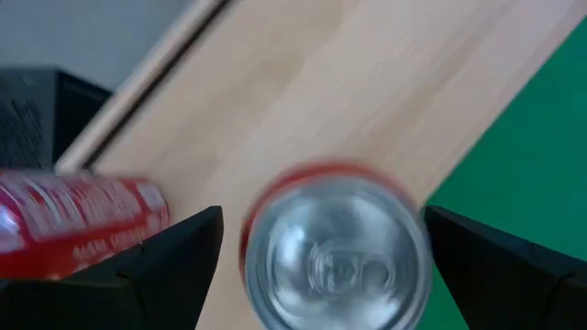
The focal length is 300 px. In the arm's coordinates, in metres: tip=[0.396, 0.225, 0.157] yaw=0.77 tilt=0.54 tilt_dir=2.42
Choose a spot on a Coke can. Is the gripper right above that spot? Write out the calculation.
Coke can: pixel (335, 258)
Spot straight below the gripper: (323, 219)
Error right in the image ≈ 0.003 m
Error up in the image ≈ -0.013 m
Image right, in the arm's axes = (cos(yaw), sin(yaw)) = (cos(0.77), sin(0.77)) = (0.718, 0.696)
Image up, in the arm's axes = (-sin(yaw), cos(yaw)) = (-0.696, 0.718)
Move = error right × image right + error up × image up = 0.003 × (0.718, 0.696) + (-0.013) × (-0.696, 0.718) = (0.011, -0.007) m
New position = tip + move = (0.396, 0.225) + (0.011, -0.007) = (0.407, 0.218) m
Distance to move = √(0.011² + (-0.007)²) = 0.013 m
Lined up (within 0.02 m)? 0.013 < 0.02, so yes
